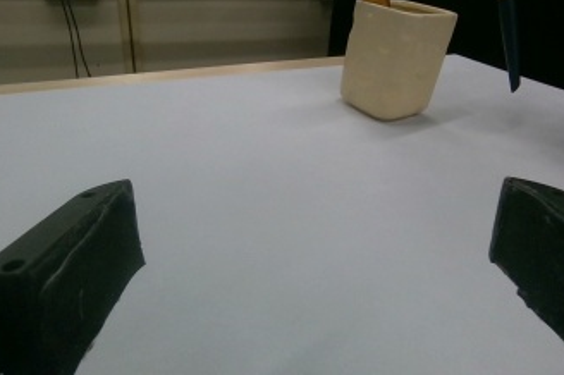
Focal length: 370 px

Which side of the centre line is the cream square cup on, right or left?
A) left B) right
B
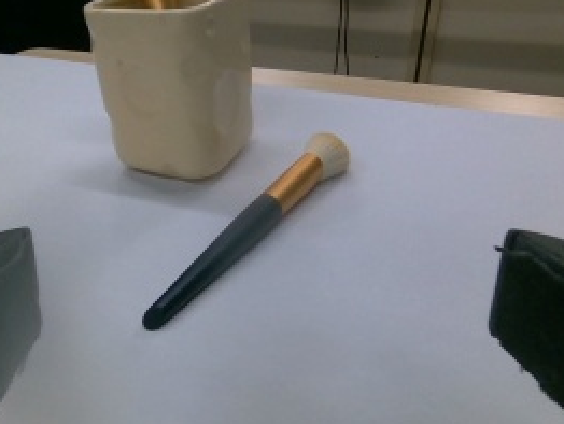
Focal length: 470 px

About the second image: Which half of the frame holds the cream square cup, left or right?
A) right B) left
B
